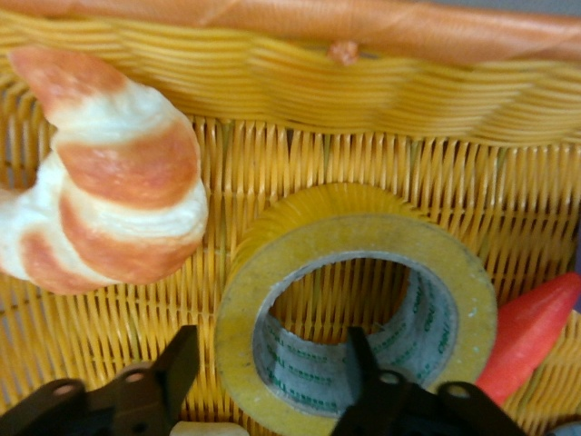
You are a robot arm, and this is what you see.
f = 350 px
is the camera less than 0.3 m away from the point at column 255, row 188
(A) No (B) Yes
B
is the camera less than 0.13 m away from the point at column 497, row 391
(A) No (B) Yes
A
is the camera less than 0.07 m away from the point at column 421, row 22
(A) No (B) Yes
A
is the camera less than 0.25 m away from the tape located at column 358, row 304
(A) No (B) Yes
B
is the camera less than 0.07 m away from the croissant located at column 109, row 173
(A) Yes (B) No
B
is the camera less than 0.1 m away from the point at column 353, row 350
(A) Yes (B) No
B
